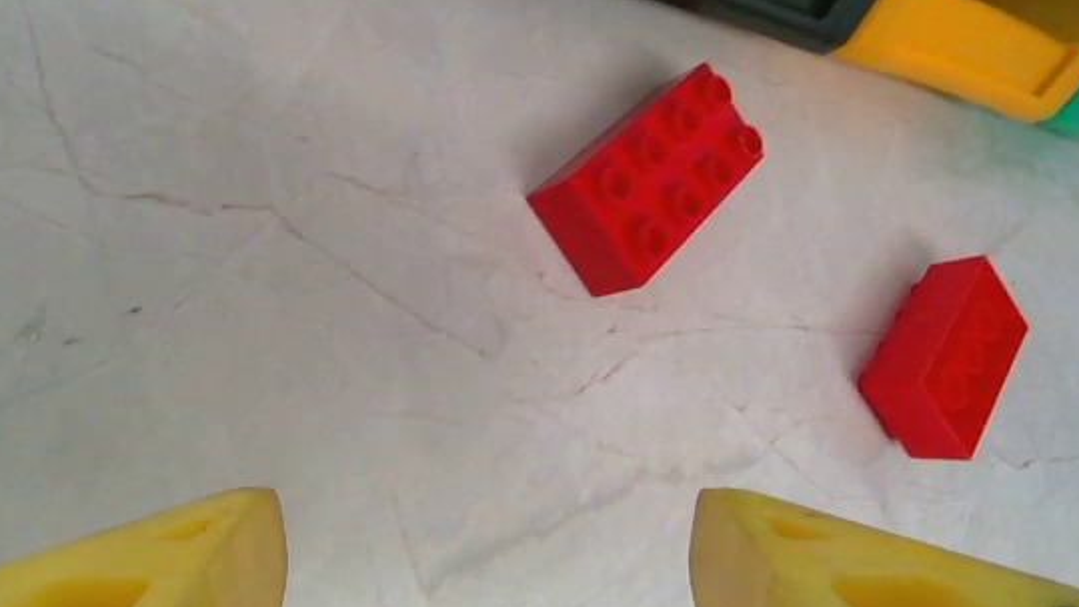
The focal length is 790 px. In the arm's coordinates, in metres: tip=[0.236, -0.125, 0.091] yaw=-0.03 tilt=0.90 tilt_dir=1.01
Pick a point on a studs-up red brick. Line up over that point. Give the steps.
Studs-up red brick: at (625, 203)
Where the gripper would land: (283, 507)
Gap right in the picture: about 0.071 m
Gap up in the picture: about 0.067 m
Picture right, in the arm's axes = (cos(yaw), sin(yaw)) = (cos(-0.03), sin(-0.03)) = (1.000, -0.030)
Picture up, in the arm's axes = (-sin(yaw), cos(yaw)) = (0.030, 1.000)
Move = gap right * picture right + gap up * picture up = 0.071 * (1.000, -0.030) + 0.067 * (0.030, 1.000) = (0.073, 0.065) m
Target = tip + move = (0.236, -0.125) + (0.073, 0.065) = (0.309, -0.060) m
Distance to move = sqrt(0.073^2 + 0.065^2) = 0.098 m
Lined up before the move (within 0.02 m)? 0.098 >= 0.02, so no
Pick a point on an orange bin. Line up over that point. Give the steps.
Orange bin: at (1011, 43)
Where the gripper would land: (283, 507)
Gap right in the picture: about 0.227 m
Gap up in the picture: about 0.144 m
Picture right, in the arm's axes = (cos(yaw), sin(yaw)) = (cos(-0.03), sin(-0.03)) = (1.000, -0.030)
Picture up, in the arm's axes = (-sin(yaw), cos(yaw)) = (0.030, 1.000)
Move = gap right * picture right + gap up * picture up = 0.227 * (1.000, -0.030) + 0.144 * (0.030, 1.000) = (0.231, 0.137) m
Target = tip + move = (0.236, -0.125) + (0.231, 0.137) = (0.467, 0.012) m
Distance to move = sqrt(0.231^2 + 0.137^2) = 0.269 m
Lined up before the move (within 0.02 m)? 0.269 >= 0.02, so no
